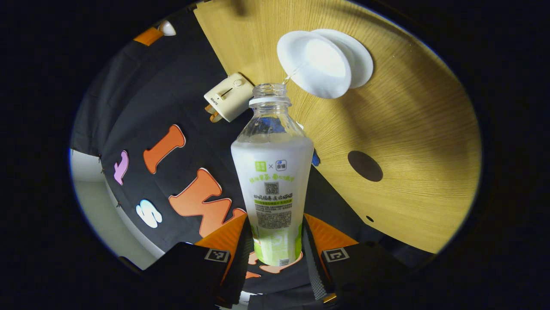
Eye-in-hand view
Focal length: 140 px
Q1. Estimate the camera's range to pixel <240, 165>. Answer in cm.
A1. 8.6 cm.

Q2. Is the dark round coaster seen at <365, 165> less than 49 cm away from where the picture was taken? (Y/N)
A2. Y.

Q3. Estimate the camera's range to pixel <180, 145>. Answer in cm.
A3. 54.4 cm.

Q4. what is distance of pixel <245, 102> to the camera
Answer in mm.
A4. 426 mm.

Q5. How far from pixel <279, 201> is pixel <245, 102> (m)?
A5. 0.434 m.

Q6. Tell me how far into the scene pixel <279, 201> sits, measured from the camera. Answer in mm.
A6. 87 mm.

